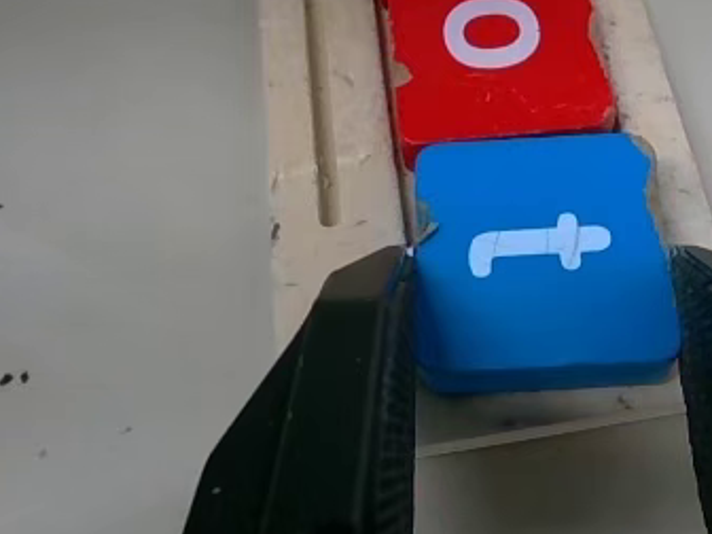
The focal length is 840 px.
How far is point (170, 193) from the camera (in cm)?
12.1
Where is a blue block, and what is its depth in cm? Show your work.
Location: (554, 304)
Edges: (537, 137), (551, 387)
Apparent span = sqrt((551 - 537)**2 + (387 - 137)**2) = 250 px
True span ~ 3.0 cm
Depth = focal length * true span / apparent span = 840 * 3.0 / 250 = 10.1 cm
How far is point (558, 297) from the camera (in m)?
0.09
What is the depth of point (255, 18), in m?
0.14
